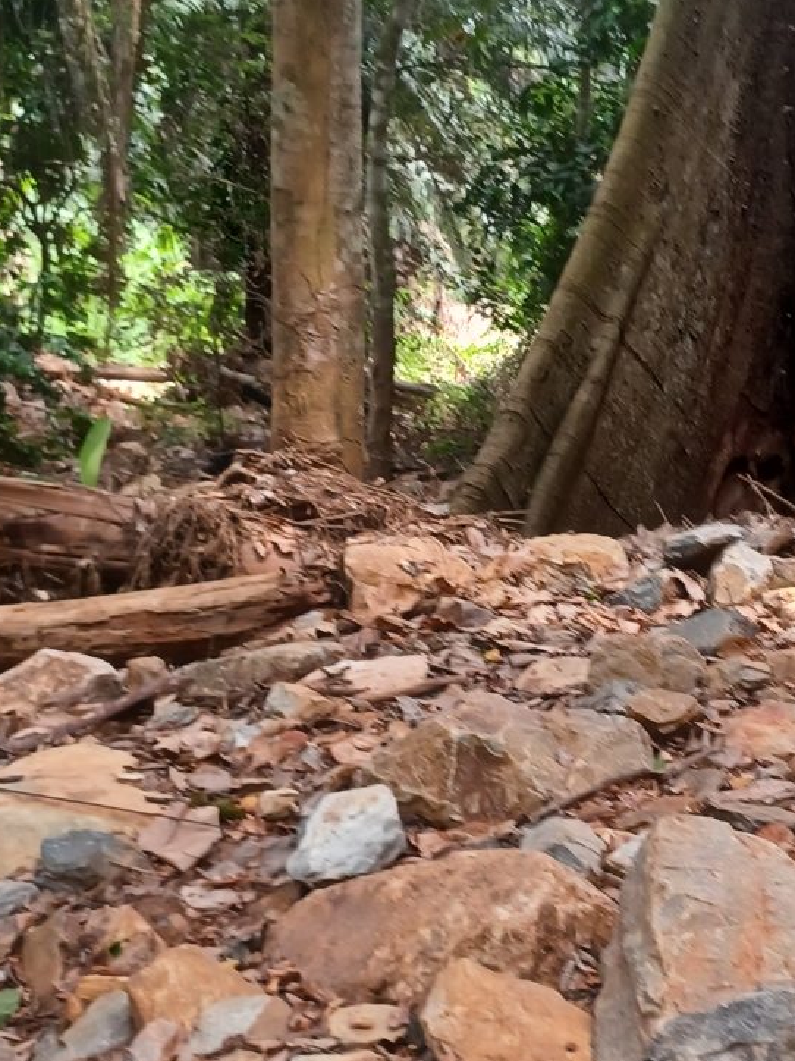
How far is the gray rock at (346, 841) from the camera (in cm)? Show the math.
Edges: (285, 863), (406, 833)
Actual size: about 23.4 cm
Apparent size = sqrt((406 - 285)^2 + (863 - 833)^2) = 125 px
Focal length: about 1460 px
Distance from the camera = focal length * actual size / apparent size = 1460 * 23.4 / 125 = 273.3 cm
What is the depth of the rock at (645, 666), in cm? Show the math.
Edges: (588, 661), (704, 662)
Actual size: about 28.7 cm
Apparent size = sqrt((704 - 588)^2 + (662 - 661)^2) = 116 px
Distance from the camera = focal length * actual size / apparent size = 1460 * 28.7 / 116 = 361.2 cm
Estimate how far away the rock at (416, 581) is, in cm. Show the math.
Edges: (347, 589), (474, 565)
Actual size: about 37.3 cm
Apparent size = sqrt((474 - 347)^2 + (589 - 565)^2) = 129 px
Distance from the camera = focal length * actual size / apparent size = 1460 * 37.3 / 129 = 422.2 cm
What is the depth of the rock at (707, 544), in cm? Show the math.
Edges: (661, 559), (743, 536)
Actual size: about 26.3 cm
Apparent size = sqrt((743 - 661)^2 + (559 - 536)^2) = 85 px
Distance from the camera = focal length * actual size / apparent size = 1460 * 26.3 / 85 = 451.7 cm
